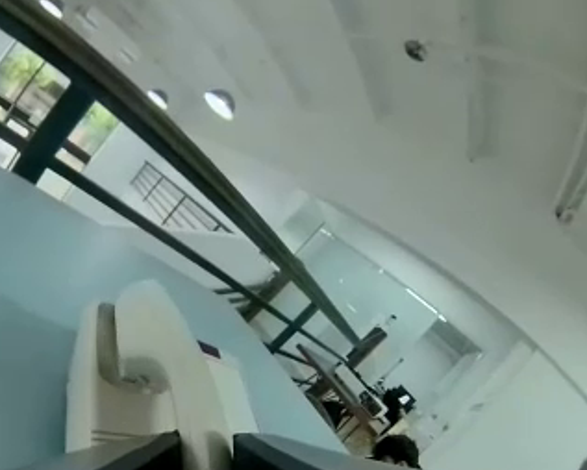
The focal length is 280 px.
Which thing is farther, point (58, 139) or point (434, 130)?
point (434, 130)

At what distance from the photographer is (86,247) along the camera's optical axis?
0.389 meters

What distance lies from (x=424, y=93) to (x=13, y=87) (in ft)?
26.760

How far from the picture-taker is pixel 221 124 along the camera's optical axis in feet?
20.688

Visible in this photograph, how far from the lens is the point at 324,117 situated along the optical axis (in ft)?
16.304

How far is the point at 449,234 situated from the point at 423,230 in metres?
0.300

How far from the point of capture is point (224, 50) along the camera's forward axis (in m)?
4.927

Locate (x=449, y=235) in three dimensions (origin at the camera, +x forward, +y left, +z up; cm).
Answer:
(327.4, -180.7, 3.4)

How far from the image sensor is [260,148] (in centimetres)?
538.7

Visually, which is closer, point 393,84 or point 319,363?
point 319,363

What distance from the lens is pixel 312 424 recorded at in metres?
0.540

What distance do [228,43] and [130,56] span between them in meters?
2.503

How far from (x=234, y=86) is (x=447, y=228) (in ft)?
16.158

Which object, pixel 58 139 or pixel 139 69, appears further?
pixel 139 69

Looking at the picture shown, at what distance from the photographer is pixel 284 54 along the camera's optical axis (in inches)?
173.59

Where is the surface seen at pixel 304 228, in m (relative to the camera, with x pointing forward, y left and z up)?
(5.580, -0.218, 0.128)

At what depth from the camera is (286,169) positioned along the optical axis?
4.866 metres
